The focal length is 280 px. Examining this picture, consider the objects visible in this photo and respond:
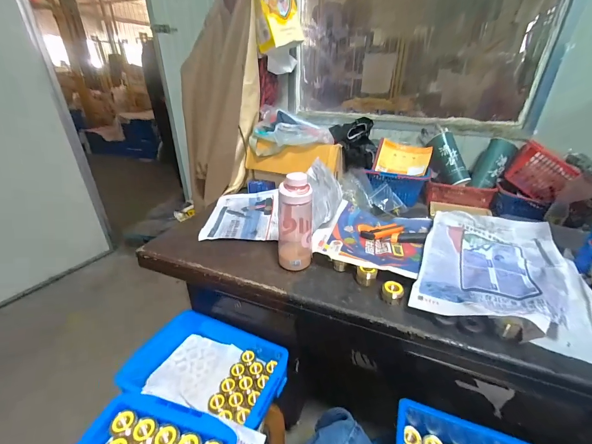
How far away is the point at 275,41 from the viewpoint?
862 mm

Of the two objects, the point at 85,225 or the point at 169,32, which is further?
the point at 85,225

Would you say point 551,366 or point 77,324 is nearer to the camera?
point 551,366

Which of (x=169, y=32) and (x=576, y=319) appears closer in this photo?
(x=576, y=319)

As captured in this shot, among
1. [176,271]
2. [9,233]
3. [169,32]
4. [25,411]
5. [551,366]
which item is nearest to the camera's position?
[551,366]

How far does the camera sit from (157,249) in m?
0.68

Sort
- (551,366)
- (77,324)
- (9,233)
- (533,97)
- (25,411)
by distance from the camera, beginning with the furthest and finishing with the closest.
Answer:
(77,324), (9,233), (25,411), (533,97), (551,366)

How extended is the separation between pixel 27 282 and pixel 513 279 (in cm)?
228.1

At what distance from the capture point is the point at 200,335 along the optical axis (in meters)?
0.81

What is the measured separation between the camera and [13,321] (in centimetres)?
143.9

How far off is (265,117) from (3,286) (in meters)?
1.77

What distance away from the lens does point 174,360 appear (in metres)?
0.75

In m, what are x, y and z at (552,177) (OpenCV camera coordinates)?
(0.692, -0.121, 0.752)

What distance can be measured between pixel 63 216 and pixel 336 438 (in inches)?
81.05

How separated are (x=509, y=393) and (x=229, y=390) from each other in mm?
595

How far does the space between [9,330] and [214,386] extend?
1.44 metres

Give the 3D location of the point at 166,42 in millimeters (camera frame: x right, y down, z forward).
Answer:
(-544, -754, 1172)

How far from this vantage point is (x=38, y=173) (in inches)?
64.76

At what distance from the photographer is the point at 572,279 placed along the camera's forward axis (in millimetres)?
544

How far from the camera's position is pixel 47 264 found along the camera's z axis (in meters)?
1.70

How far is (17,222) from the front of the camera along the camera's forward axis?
159.3cm

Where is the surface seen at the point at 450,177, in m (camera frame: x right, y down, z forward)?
(0.489, -0.142, 0.882)

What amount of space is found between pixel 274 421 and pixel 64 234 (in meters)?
1.80
